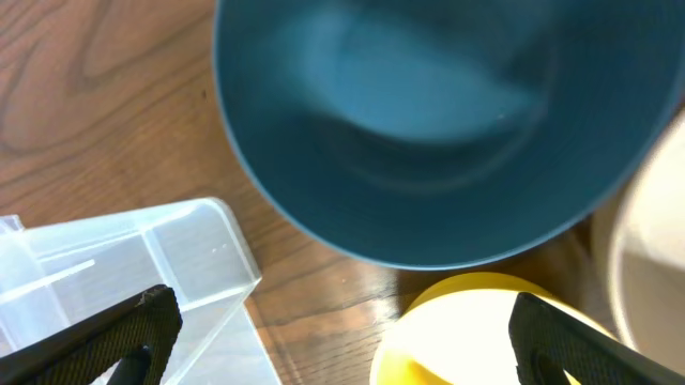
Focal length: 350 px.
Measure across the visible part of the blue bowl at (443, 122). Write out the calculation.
True size: about 15.9 cm
Edges: (229, 134), (657, 134)
Size in pixels = 657 - 229 = 428 px
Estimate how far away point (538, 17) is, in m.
0.167
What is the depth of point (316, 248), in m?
0.225
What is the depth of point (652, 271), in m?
0.172
